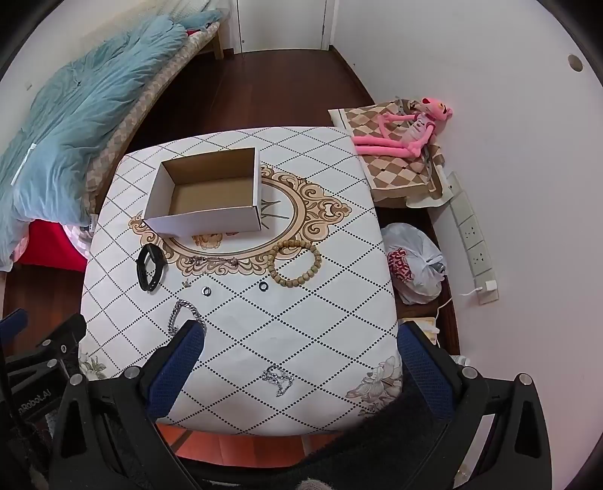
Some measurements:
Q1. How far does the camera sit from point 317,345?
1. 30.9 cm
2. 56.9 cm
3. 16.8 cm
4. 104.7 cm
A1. 1

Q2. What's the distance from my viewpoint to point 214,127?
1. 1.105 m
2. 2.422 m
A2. 1

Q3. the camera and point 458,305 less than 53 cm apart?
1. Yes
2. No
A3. 2

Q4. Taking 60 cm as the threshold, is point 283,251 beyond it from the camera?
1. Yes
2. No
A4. 2

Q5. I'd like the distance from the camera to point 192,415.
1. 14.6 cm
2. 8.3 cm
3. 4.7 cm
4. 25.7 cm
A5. 4

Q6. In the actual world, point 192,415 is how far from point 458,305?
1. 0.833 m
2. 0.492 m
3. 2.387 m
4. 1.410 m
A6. 1

